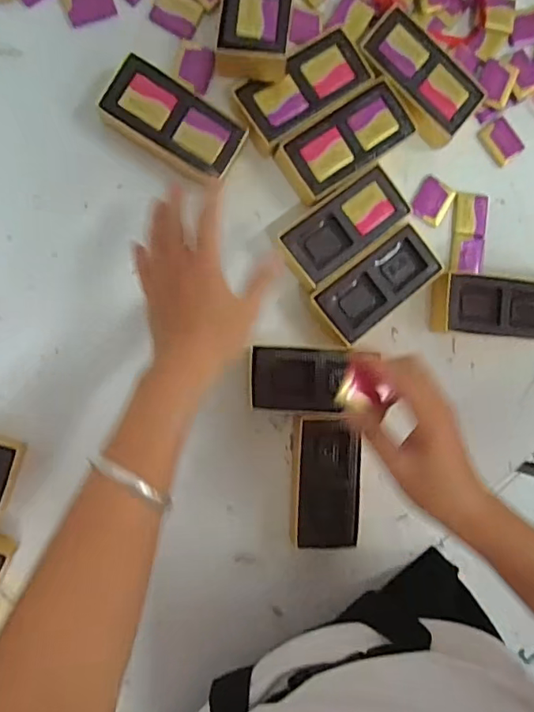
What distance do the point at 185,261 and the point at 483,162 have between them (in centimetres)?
32.6

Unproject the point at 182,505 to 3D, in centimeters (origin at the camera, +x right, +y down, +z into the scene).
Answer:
(-7.4, 13.2, 44.8)

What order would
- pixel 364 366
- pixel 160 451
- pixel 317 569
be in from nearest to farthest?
pixel 160 451 → pixel 364 366 → pixel 317 569

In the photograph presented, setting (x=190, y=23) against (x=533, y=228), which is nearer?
(x=190, y=23)

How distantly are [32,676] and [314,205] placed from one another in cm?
37.7

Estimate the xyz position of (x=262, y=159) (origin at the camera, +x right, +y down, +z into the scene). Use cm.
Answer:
(-0.4, -17.6, 45.3)

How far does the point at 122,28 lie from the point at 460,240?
354 millimetres

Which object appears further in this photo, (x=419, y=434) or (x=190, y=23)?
(x=190, y=23)

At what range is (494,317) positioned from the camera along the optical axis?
1.531 ft

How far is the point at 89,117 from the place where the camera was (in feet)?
1.409

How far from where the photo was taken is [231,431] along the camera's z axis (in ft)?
1.494

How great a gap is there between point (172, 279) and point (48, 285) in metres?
0.150

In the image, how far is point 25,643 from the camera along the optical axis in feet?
0.819

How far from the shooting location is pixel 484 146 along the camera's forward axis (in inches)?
19.25

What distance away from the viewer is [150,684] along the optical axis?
446 mm

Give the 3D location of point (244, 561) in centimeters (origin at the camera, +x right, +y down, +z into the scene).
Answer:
(-2.1, 18.8, 46.4)

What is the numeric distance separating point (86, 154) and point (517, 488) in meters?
1.356

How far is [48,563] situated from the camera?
0.272 metres

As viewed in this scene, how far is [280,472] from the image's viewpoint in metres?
0.466

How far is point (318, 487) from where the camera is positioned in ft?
1.435

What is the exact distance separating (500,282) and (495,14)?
260mm

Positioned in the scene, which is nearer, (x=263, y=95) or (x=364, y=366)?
(x=364, y=366)

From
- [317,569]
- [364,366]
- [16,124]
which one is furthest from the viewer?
[317,569]
